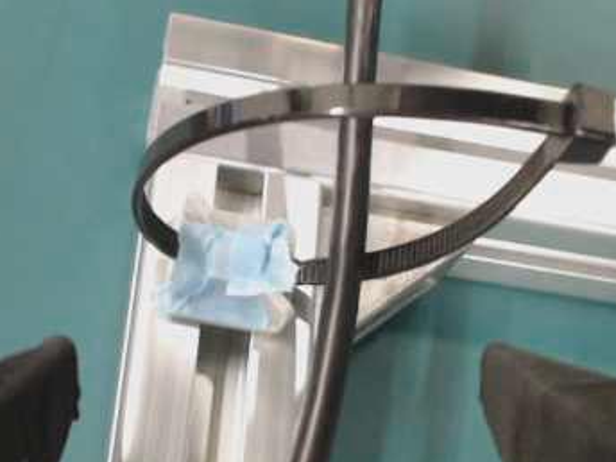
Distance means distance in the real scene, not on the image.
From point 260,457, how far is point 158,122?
60 millimetres

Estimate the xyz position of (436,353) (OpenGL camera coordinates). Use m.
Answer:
(0.024, -0.023, -0.215)

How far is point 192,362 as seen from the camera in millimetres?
175

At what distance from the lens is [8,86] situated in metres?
0.219

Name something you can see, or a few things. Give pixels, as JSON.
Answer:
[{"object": "wire", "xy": [330, 351]}]

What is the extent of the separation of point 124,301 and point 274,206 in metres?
0.037

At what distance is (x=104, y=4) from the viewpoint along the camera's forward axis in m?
0.232

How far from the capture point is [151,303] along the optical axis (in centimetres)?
17.7

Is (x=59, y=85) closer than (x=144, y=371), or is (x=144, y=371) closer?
(x=144, y=371)

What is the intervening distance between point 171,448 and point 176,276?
1.01 inches

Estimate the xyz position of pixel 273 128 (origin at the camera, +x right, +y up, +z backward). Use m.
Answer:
(-0.006, 0.017, -0.191)

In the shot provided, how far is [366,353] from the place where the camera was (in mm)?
212

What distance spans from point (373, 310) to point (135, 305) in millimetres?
40

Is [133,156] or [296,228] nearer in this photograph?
[296,228]

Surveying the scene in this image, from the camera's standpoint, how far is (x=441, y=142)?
0.201 metres

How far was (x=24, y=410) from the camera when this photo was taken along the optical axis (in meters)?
0.120

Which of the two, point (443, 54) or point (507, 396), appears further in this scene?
point (443, 54)

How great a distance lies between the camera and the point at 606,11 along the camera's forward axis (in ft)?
0.859
